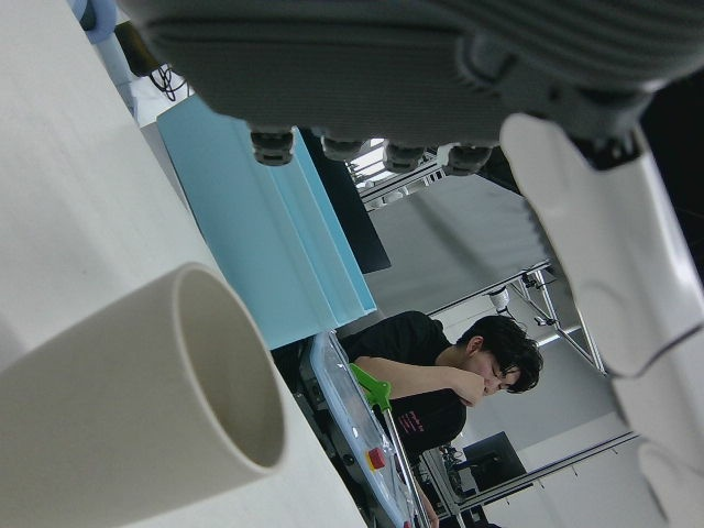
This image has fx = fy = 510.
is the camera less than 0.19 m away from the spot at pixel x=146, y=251 No
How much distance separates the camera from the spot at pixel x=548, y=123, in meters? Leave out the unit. 0.075
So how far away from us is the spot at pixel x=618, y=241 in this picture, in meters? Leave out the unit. 0.074
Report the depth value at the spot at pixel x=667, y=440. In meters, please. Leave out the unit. 0.080
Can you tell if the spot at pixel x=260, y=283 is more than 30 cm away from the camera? Yes
